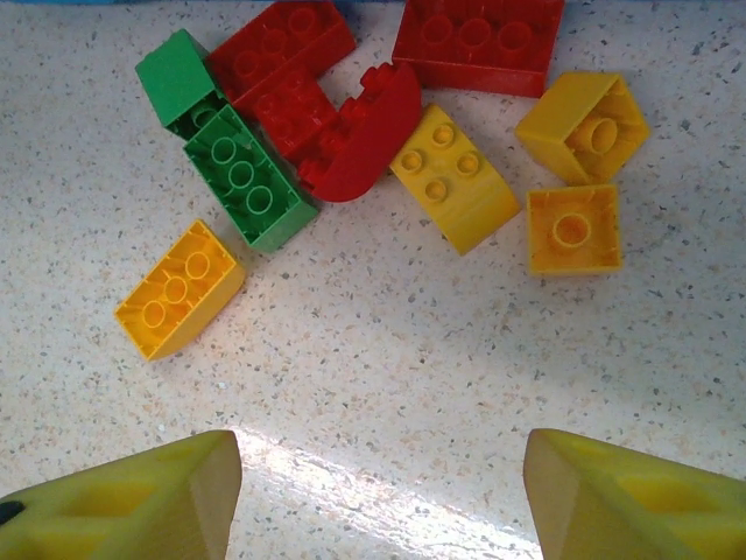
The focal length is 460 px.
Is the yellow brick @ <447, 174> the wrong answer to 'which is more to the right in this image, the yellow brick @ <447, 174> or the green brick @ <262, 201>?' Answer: no
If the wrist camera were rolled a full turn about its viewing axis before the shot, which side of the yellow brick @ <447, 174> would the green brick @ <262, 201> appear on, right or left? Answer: left
